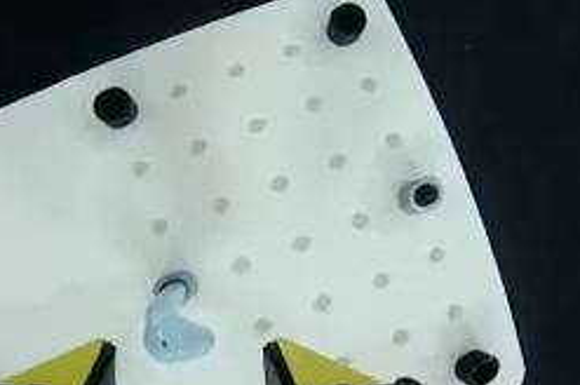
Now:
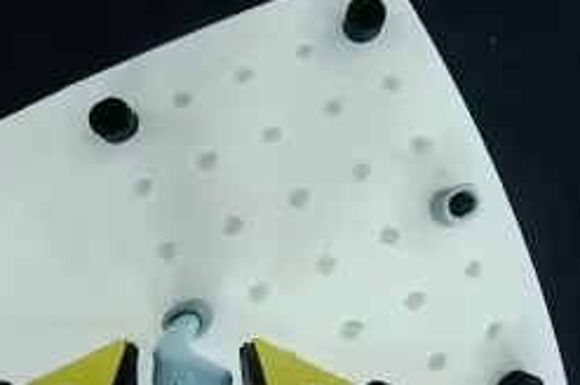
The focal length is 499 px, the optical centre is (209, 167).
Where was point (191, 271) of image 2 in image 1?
[181, 245]
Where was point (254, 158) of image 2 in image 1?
[241, 146]
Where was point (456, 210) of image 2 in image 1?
[421, 200]
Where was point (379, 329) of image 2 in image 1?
[347, 304]
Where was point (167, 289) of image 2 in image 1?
[159, 261]
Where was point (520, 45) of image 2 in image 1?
[492, 52]
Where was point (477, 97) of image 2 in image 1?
[449, 98]
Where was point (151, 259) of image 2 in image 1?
[145, 233]
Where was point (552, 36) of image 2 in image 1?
[525, 44]
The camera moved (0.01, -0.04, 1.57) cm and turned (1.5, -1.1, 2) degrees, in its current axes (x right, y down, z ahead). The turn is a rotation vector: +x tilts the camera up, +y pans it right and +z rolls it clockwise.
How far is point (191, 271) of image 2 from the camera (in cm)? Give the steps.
In image 1: (181, 245)
Lens distortion: small
Without the rotation = (181, 245) rotated by (-1.5, 1.1, -2) degrees = (193, 259)
Shift in y = 259 − 271 = -12 px
Pixels from centre = 259 − 167 = 92 px
Depth = (focal length × move down − pixels from centre × move ahead) ÷ shift = (499 × (-0.04) − 92 × 1.57) ÷ (-12) = (-19.96 − 144.44) ÷ (-12) = -164.4 ÷ (-12) = 13.7 cm
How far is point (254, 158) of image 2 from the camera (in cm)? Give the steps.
In image 1: (241, 146)
Lens distortion: small
Without the rotation = (241, 146) rotated by (-1.5, 1.1, -2) degrees = (250, 158)
Shift in x = 250 − 254 = -4 px, too small to triangulate
Depth by eye ≈ 14.1 cm
